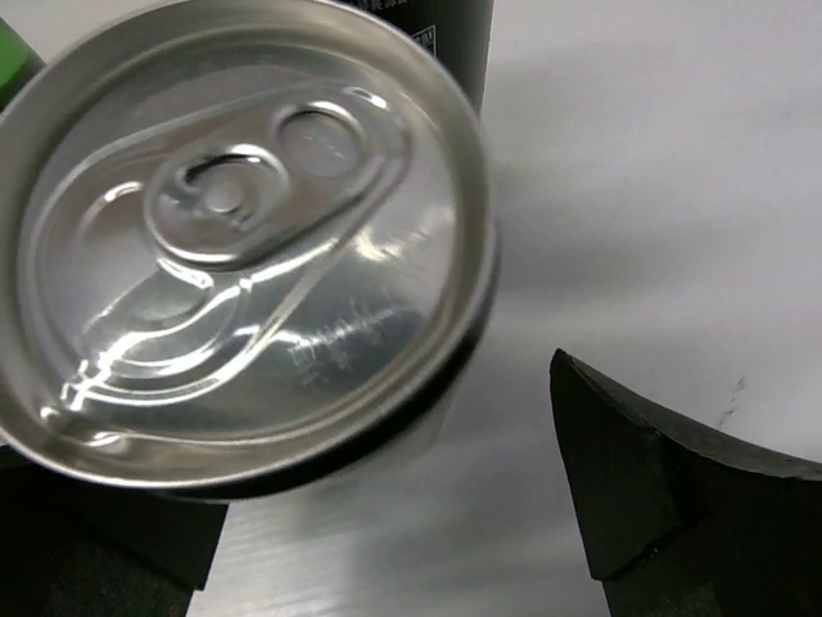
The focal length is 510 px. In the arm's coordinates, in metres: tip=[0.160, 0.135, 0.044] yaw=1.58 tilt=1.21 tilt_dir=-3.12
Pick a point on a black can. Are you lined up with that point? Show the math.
Black can: at (245, 246)
Spot straight below the gripper: (412, 391)
Gap right in the picture ≈ -0.019 m
Gap up in the picture ≈ 0.005 m
Picture right, in the arm's axes = (cos(yaw), sin(yaw)) = (cos(1.58), sin(1.58)) = (-0.009, 1.000)
Picture up, in the arm's axes = (-sin(yaw), cos(yaw)) = (-1.000, -0.009)
Move = gap right × picture right + gap up × picture up = -0.019 × (-0.009, 1.000) + 0.005 × (-1.000, -0.009) = (-0.005, -0.019) m
New position = tip + move = (0.160, 0.135) + (-0.005, -0.019) = (0.155, 0.116) m
Distance to move = √((-0.005)² + (-0.019)²) = 0.01965 m
Lined up (within 0.02 m)? 0.01965 < 0.02, so yes
